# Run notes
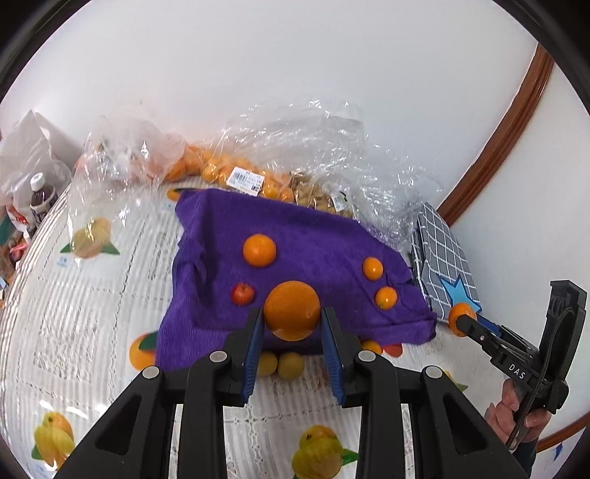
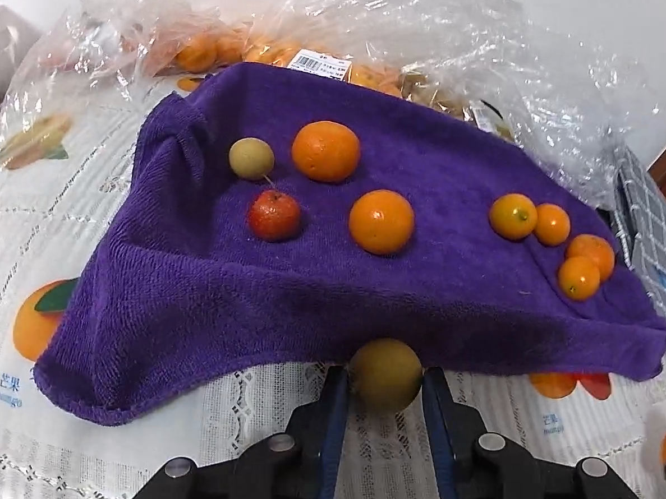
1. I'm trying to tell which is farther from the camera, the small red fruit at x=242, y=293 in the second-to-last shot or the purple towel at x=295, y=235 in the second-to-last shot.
The purple towel.
